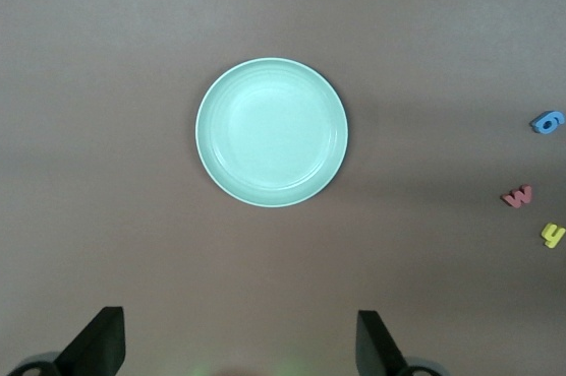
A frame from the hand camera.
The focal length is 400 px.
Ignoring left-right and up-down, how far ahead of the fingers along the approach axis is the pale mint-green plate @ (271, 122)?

about 380 millimetres

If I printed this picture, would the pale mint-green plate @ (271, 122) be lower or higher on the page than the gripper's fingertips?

higher

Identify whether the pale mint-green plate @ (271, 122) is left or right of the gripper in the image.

right

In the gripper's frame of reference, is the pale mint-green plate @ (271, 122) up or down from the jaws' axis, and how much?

107 millimetres up

